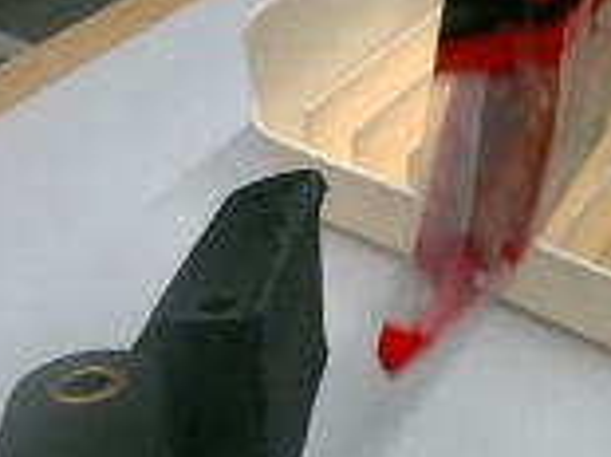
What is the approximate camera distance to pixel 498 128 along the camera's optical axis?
0.170 m

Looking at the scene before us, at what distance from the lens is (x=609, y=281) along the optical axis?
30.2 cm

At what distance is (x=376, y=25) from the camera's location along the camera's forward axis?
0.461 metres

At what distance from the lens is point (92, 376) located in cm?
7.8

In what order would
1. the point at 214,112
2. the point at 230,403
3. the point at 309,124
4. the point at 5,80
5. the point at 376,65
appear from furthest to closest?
the point at 5,80, the point at 214,112, the point at 376,65, the point at 309,124, the point at 230,403

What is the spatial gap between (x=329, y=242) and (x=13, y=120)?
21.0 cm

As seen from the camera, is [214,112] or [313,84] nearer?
[313,84]

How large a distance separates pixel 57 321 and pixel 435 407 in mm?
169

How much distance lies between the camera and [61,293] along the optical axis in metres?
0.400

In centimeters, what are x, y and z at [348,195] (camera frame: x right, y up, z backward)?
(2.0, 1.4, -37.8)

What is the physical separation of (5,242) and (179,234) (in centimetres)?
8.1

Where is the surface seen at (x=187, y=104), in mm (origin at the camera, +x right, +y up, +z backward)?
(-64, 70, -509)

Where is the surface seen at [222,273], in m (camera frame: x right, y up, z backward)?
(-0.008, -0.005, -0.087)

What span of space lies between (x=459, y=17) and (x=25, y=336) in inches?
10.95

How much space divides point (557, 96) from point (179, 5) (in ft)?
1.628

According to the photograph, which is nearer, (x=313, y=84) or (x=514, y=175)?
(x=514, y=175)

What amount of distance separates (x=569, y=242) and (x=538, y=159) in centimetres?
16.5

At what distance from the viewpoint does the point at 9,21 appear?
2031 millimetres

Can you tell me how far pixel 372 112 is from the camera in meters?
0.409

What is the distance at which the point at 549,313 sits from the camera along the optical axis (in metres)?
0.343

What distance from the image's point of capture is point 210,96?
514mm

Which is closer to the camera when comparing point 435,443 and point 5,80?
point 435,443

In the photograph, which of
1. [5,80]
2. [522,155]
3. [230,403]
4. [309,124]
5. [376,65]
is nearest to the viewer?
[230,403]
